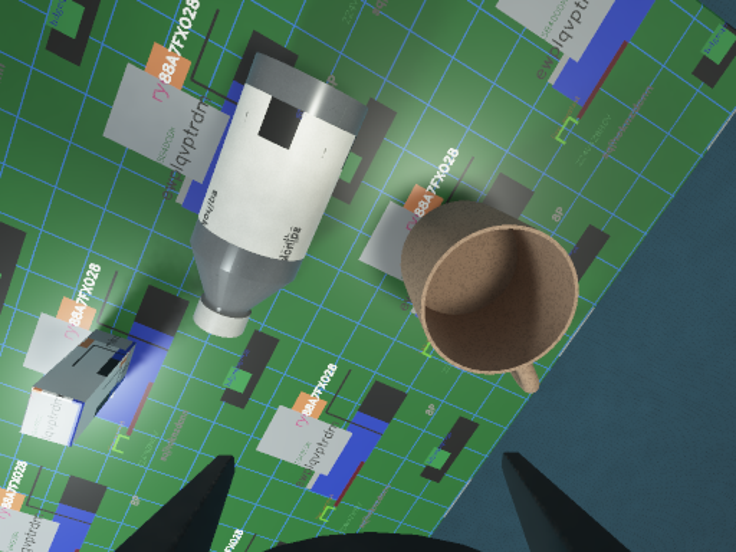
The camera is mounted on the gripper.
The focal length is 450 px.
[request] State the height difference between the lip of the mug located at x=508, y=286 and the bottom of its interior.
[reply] roughly 7 cm
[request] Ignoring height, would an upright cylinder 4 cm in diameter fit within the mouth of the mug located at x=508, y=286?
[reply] yes
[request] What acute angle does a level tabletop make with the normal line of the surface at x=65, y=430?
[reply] roughly 89°
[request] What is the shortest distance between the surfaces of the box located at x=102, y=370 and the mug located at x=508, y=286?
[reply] roughly 18 cm
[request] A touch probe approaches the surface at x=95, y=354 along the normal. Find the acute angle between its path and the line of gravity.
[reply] roughly 90°
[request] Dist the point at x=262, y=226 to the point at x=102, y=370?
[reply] roughly 14 cm
